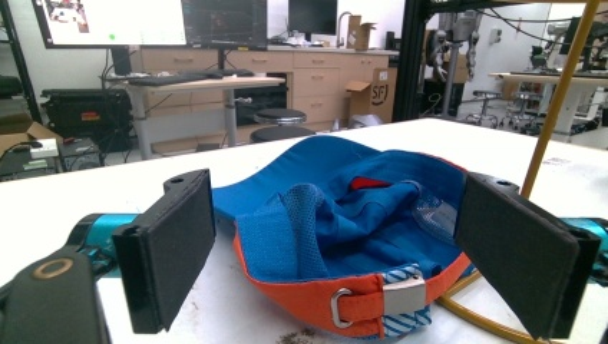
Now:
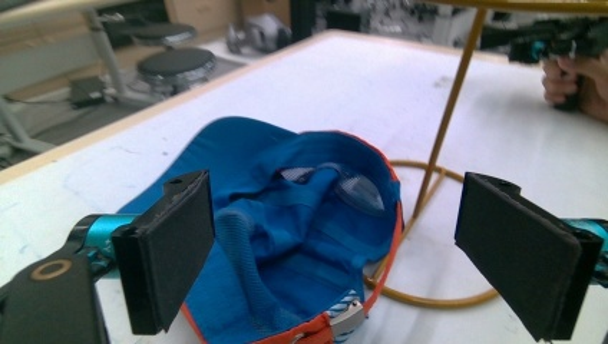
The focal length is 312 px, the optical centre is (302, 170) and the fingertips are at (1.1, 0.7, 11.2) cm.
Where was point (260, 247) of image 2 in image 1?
[323, 227]
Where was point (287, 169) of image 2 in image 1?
[365, 179]
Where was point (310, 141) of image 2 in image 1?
[393, 158]
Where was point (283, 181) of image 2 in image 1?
[359, 190]
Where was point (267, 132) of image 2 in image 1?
[352, 150]
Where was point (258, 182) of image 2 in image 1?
[334, 193]
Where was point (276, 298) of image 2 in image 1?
[327, 270]
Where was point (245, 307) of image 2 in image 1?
[295, 268]
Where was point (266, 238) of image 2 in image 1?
[330, 220]
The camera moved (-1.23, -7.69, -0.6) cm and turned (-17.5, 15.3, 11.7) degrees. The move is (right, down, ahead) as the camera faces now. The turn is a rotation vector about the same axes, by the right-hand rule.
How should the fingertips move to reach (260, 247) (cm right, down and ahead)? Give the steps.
In image 1: (323, 227)
Lens distortion: small
With the camera's turn undone = (323, 227) rotated by (17.5, -15.3, -11.7) degrees = (240, 134)
Disparity in y = 134 − 247 = -113 px
Pixels from centre = 134 − 170 = -36 px
Depth = (focal length × move down − pixels from centre × move ahead) / disparity = (312 × (-7.69) − (-36) × (-0.6)) / (-113) = (-2399.28 − 21.6) / (-113) = -2420.88 / (-113) = 21.4 cm
Right of the camera = (x − centre x) × depth / focal length = (260 − 302) × 21.4 / 312 = -2.9 cm
Down from the camera = (y − centre y) × depth / focal length = (247 − 170) × 21.4 / 312 = 5.3 cm
From the fingertips = (right, down, depth) − fingertips = (-2.9, 5.3, 21.4) − (1.1, 0.7, 11.2) = (-4.0, 4.6, 10.2) cm
If I closed now, would that point be between the fingertips? no
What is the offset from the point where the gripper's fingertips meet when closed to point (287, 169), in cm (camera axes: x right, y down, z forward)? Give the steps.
In image 1: (365, 179)
Lens distortion: small
With the camera's turn undone = (365, 179) rotated by (17.5, -15.3, -11.7) degrees = (272, 77)
Disparity in y = 77 − 169 = -92 px
Pixels from centre = 77 − 170 = -93 px
Depth = (focal length × move down − pixels from centre × move ahead) / disparity = (312 × (-7.69) − (-93) × (-0.6)) / (-92) = (-2399.28 − 55.8) / (-92) = -2455.08 / (-92) = 26.7 cm
Right of the camera = (x − centre x) × depth / focal length = (287 − 302) × 26.7 / 312 = -1.3 cm
Down from the camera = (y − centre y) × depth / focal length = (169 − 170) × 26.7 / 312 = -0.1 cm
From the fingertips = (right, down, depth) − fingertips = (-1.3, -0.1, 26.7) − (1.1, 0.7, 11.2) = (-2.4, -0.8, 15.5) cm
If I closed now, would that point be between the fingertips? no
